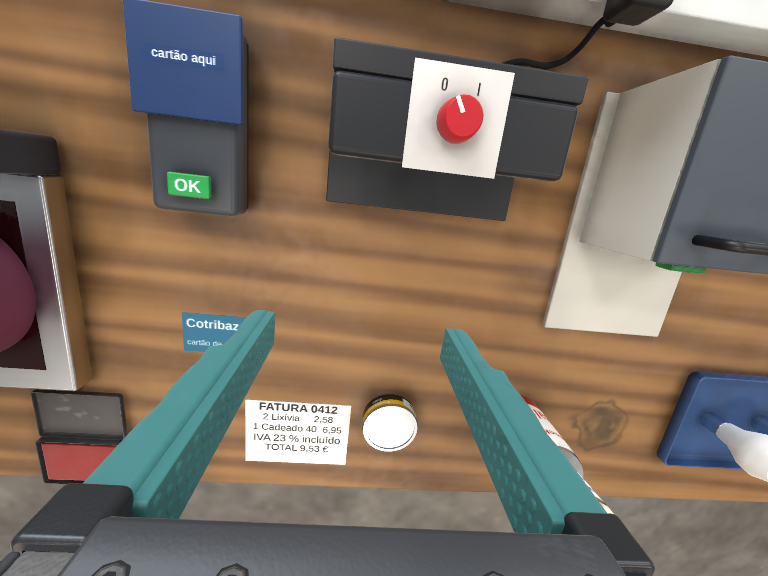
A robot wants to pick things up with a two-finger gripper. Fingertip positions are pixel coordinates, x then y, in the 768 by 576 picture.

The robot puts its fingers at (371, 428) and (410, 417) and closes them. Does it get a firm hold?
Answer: No

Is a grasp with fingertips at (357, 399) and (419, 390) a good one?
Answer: No

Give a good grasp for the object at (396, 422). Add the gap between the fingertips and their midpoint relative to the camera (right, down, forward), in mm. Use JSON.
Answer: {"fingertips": [[358, 421], [419, 413]], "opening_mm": 90, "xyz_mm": [7, 187, 496]}

